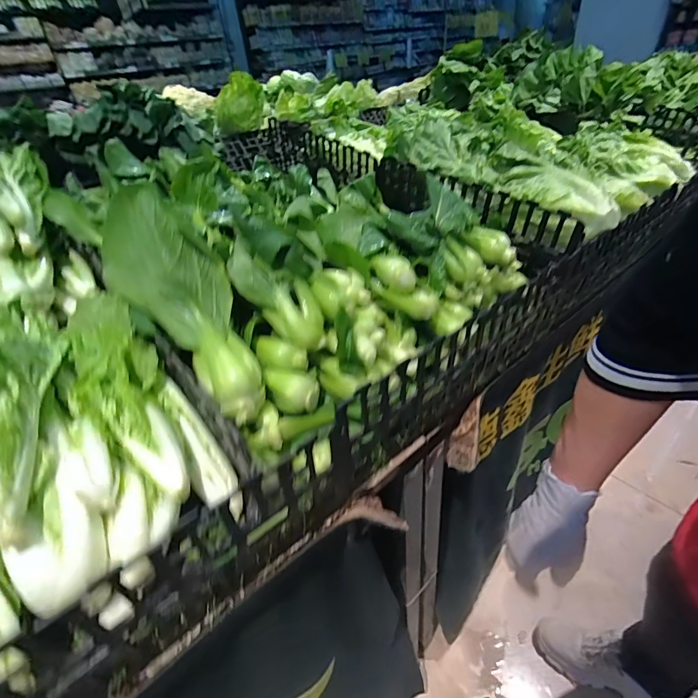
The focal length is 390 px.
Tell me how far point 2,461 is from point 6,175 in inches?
14.97

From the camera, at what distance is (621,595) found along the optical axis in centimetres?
88.2

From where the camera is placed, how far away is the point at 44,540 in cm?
24.3

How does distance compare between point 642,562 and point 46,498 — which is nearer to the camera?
point 46,498

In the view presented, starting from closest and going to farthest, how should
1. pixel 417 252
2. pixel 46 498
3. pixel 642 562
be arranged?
pixel 46 498
pixel 417 252
pixel 642 562

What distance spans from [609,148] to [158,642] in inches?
37.32

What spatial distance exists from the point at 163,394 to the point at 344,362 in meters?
0.16

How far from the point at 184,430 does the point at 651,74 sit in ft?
6.02

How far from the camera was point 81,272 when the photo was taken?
0.46m

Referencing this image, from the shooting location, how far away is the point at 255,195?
572 millimetres

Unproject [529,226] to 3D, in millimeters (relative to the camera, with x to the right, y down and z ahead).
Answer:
(245, -167, 527)

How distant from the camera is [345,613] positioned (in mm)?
441

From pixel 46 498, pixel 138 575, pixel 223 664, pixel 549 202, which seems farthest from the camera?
pixel 549 202

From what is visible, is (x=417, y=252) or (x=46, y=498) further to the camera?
(x=417, y=252)

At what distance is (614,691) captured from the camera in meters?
0.75

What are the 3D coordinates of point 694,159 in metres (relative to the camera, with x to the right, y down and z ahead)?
(0.693, -0.379, 0.775)

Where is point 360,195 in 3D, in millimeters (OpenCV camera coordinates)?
(19, -254, 638)

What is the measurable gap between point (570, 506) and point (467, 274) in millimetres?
262

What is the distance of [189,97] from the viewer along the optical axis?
2024 millimetres

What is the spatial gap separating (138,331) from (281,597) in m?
0.26

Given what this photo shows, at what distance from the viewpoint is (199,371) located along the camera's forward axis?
0.32m

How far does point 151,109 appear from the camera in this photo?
72.0 cm
